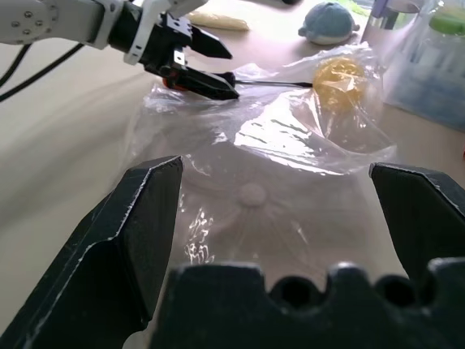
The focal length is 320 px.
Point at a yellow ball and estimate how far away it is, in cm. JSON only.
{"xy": [339, 83], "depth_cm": 34.4}
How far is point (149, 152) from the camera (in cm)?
30.0
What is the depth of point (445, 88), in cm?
37.4
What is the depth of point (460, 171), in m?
0.343
